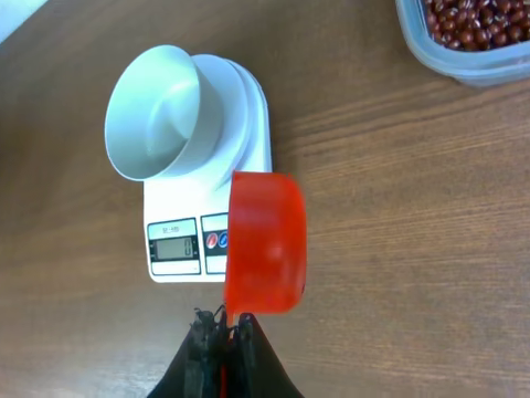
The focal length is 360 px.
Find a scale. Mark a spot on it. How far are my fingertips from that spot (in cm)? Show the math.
Where the fingertips would meet: pixel (231, 330), depth ~ 9.5 cm
Scale: pixel (187, 198), depth ~ 35.4 cm
Ahead = object depth - fingertip depth = 35.4 - 9.5 = 25.9 cm
Right of the fingertips ~ -4.4 cm
Down from the fingertips ~ -3.5 cm
Distance = sqrt(ahead**2 + right**2 + down**2) = sqrt(25.9**2 + (-4.4)**2 + (-3.5)**2) = 26.5 cm
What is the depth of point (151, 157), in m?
0.355
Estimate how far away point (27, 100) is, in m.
0.642
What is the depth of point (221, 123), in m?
0.315
